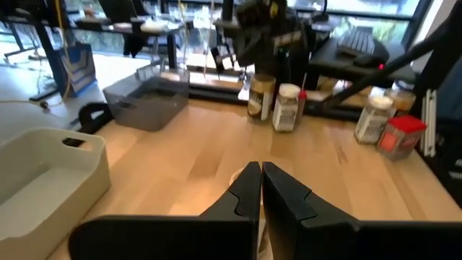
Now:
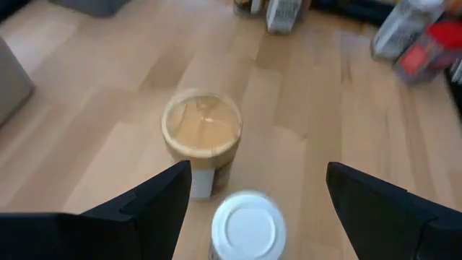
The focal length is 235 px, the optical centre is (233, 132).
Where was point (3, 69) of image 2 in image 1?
[102, 168]
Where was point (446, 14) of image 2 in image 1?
[399, 111]
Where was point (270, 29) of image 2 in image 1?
[277, 129]
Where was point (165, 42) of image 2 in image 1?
[202, 145]
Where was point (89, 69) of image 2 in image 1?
[148, 167]
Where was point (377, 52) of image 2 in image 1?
[360, 139]
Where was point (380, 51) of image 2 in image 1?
[362, 138]
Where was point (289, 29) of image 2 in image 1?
[291, 128]
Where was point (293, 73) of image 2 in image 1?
[300, 159]
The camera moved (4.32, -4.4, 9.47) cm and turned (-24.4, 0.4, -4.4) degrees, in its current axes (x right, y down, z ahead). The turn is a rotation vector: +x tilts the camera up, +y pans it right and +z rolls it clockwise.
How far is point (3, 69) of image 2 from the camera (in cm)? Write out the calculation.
In image 1: (102, 168)
Lens distortion: small
Without the rotation = (102, 168) rotated by (24.4, -0.4, 4.4) degrees = (97, 55)
Disparity in x = 97 - 3 = 94 px
Pixels from centre = 97 - 233 = -136 px
Depth = (focal length * move right - pixels from centre * move ahead) / disparity = (235 * 4.32 - (-136) * 9.47) / 94 = (1015.2 - (-1287.92)) / 94 = 2303.12 / 94 = 24.5 cm
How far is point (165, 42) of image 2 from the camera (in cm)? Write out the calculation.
In image 1: (202, 145)
Lens distortion: small
Without the rotation = (202, 145) rotated by (24.4, -0.4, 4.4) degrees = (201, 38)
Disparity in x = 201 - 165 = 36 px
Pixels from centre = 201 - 233 = -32 px
Depth = (focal length * move right - pixels from centre * move ahead) / disparity = (235 * 4.32 - (-32) * 9.47) / 36 = (1015.2 - (-303.04)) / 36 = 1318.24 / 36 = 36.6 cm
